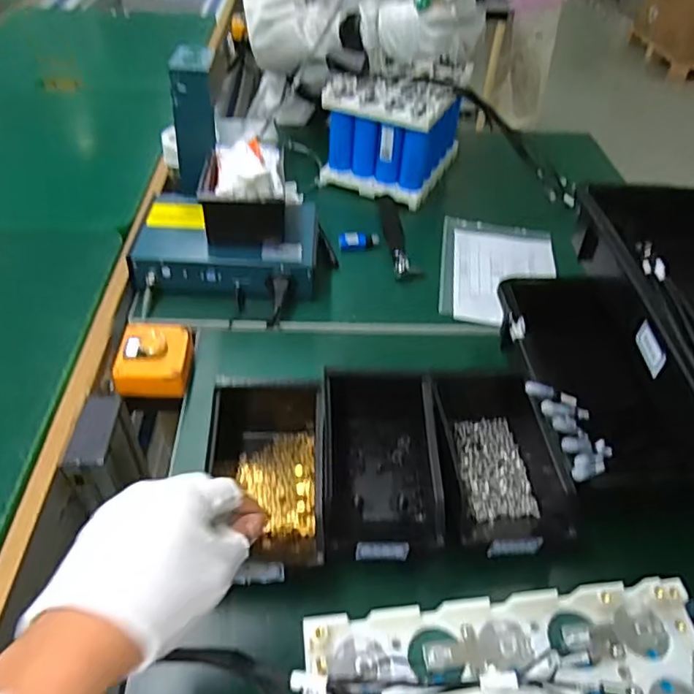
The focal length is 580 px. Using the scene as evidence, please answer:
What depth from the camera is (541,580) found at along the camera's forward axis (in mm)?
523

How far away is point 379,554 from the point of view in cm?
48.8

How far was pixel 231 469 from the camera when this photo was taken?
1.882ft

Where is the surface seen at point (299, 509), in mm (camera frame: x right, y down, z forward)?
(-44, 152, 544)

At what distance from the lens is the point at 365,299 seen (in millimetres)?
771

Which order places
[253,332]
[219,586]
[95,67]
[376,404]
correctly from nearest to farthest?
[219,586]
[376,404]
[253,332]
[95,67]

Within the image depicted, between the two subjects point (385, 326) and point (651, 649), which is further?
point (385, 326)

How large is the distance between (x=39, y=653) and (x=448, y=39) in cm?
88.9

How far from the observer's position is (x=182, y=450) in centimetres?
58.7

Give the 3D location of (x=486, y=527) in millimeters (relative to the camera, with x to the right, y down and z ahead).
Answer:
(130, 169, 543)

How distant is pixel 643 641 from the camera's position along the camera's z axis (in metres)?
0.34

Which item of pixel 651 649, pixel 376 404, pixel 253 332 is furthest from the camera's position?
pixel 253 332

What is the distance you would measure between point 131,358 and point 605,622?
49.8cm

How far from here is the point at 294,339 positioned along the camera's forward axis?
2.321ft

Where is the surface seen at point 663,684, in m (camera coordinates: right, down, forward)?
(0.179, 0.190, 0.328)

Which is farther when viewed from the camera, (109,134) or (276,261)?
(109,134)

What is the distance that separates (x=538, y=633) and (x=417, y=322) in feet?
1.46

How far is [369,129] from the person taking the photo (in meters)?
0.91

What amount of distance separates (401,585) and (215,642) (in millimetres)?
163

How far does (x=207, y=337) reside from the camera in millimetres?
700

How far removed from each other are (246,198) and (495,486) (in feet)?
1.48

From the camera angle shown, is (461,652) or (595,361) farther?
(595,361)

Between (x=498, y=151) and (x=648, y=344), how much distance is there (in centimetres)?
80.5
